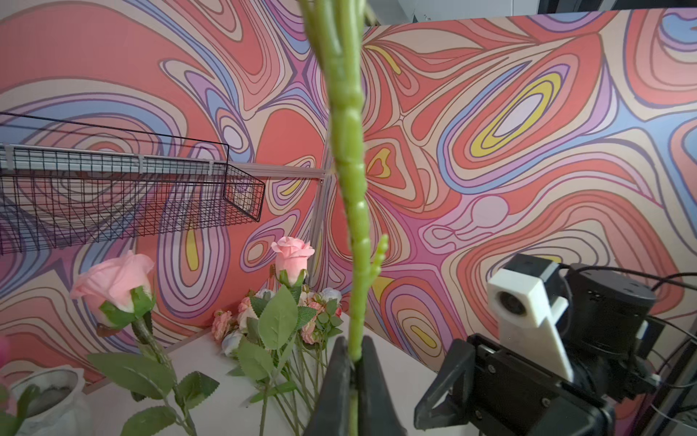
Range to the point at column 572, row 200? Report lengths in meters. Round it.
roughly 0.58 meters
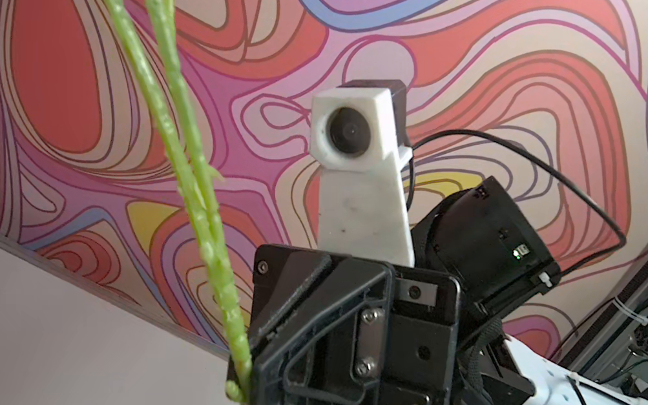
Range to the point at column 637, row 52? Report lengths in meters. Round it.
roughly 0.51 meters
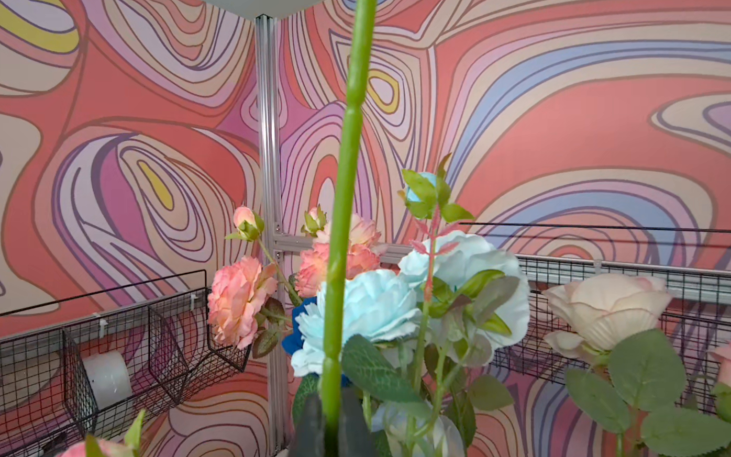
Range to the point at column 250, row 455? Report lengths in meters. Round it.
roughly 0.82 meters
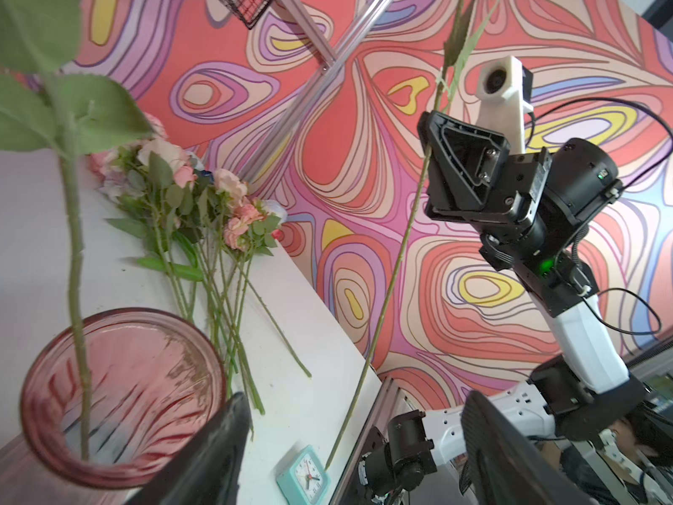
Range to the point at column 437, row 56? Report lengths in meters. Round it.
roughly 0.69 meters
